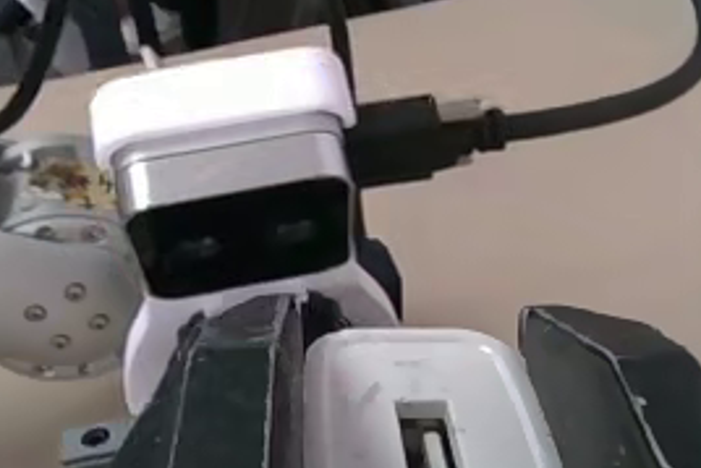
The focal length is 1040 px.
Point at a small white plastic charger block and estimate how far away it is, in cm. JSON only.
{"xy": [171, 103], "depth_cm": 19.0}
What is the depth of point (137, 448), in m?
0.071
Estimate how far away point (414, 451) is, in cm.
8.9
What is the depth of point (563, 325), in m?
0.092
